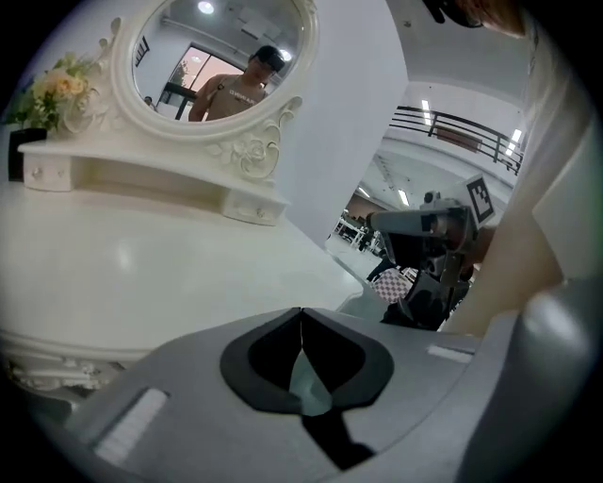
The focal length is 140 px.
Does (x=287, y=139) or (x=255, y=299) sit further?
(x=287, y=139)

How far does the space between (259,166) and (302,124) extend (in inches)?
9.91

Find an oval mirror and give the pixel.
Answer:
(221, 67)

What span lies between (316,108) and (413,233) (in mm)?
591

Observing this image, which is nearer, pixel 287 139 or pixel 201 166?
pixel 201 166

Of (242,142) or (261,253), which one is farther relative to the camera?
(242,142)

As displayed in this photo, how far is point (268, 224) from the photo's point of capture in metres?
0.444

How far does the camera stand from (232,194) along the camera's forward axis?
328mm

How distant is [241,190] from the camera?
12.35 inches

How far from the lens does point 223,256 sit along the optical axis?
22.8 cm

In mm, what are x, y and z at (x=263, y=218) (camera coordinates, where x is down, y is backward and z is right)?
(-58, -410, -114)

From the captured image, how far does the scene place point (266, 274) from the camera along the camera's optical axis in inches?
9.63

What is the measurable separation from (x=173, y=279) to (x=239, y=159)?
0.376 m

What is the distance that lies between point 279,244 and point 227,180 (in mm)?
205

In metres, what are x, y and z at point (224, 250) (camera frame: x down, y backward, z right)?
(0.023, -0.241, -0.141)

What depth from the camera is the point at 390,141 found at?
2.224 m

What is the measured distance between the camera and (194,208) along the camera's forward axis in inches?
12.08

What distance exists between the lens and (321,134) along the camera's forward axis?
1.738 ft
